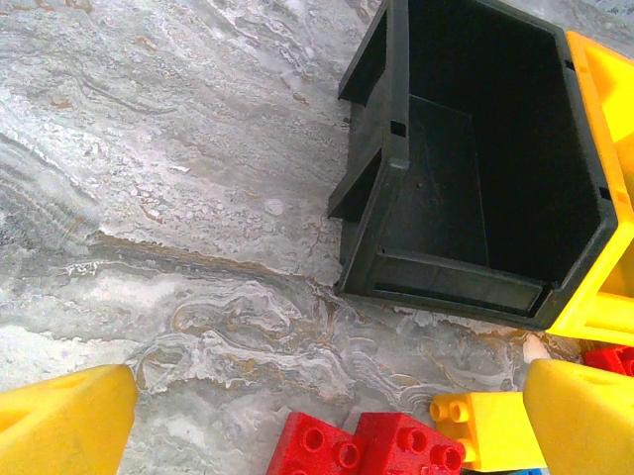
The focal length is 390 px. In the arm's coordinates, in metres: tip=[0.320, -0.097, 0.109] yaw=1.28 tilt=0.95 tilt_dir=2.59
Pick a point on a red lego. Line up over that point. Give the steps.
Red lego: at (313, 447)
Going straight down, the gripper lands at: (255, 404)
Error right in the image ≈ 0.021 m
Error up in the image ≈ -0.017 m
Image right, in the arm's axes = (cos(yaw), sin(yaw)) = (cos(1.28), sin(1.28)) = (0.287, 0.958)
Image up, in the arm's axes = (-sin(yaw), cos(yaw)) = (-0.958, 0.287)
Move = error right · image right + error up · image up = 0.021 · (0.287, 0.958) + (-0.017) · (-0.958, 0.287) = (0.022, 0.015) m
Target = tip + move = (0.320, -0.097) + (0.022, 0.015) = (0.342, -0.082) m
Length of the move = √(0.022² + 0.015²) = 0.027 m
Lined up already (within 0.02 m)? 0.027 ≥ 0.02, so no
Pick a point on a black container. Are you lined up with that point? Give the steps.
Black container: at (472, 200)
Going straight down, the gripper lands at: (255, 404)
Error right in the image ≈ 0.136 m
Error up in the image ≈ 0.129 m
Image right, in the arm's axes = (cos(yaw), sin(yaw)) = (cos(1.28), sin(1.28)) = (0.287, 0.958)
Image up, in the arm's axes = (-sin(yaw), cos(yaw)) = (-0.958, 0.287)
Move = error right · image right + error up · image up = 0.136 · (0.287, 0.958) + 0.129 · (-0.958, 0.287) = (-0.085, 0.167) m
Target = tip + move = (0.320, -0.097) + (-0.085, 0.167) = (0.235, 0.070) m
Length of the move = √((-0.085)² + 0.167²) = 0.187 m
Lined up (within 0.02 m)? 0.187 ≥ 0.02, so no
